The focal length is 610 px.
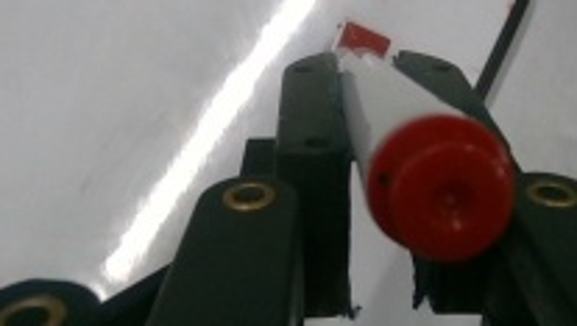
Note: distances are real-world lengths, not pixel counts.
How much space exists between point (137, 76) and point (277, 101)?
38mm

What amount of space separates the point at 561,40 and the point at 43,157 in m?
0.140

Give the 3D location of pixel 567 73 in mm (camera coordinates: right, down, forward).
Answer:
(75, -24, 156)

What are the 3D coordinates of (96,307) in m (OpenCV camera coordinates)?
(-0.020, 0.015, 0.065)

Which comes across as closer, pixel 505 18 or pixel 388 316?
pixel 388 316

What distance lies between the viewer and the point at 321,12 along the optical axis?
0.539ft

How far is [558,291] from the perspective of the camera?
0.200 ft

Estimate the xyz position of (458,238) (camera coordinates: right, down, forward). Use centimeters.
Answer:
(2.0, 0.9, 7.1)

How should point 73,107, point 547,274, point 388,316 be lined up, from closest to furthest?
1. point 547,274
2. point 388,316
3. point 73,107

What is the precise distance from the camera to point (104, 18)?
0.169 metres

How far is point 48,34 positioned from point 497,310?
0.138 meters

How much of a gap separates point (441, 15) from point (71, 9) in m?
0.102

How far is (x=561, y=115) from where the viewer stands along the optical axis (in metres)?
0.152

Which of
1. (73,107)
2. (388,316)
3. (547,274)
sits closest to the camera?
(547,274)

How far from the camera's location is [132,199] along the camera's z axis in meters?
0.149

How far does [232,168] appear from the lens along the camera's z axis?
0.150 meters

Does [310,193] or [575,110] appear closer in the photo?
[310,193]

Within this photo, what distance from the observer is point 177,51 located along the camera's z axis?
16.3 centimetres

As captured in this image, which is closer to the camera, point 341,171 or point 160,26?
point 341,171

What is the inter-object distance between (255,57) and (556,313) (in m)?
0.115

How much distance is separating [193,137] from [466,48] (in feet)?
0.246

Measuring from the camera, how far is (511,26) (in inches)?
6.26

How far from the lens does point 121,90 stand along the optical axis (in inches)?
6.31
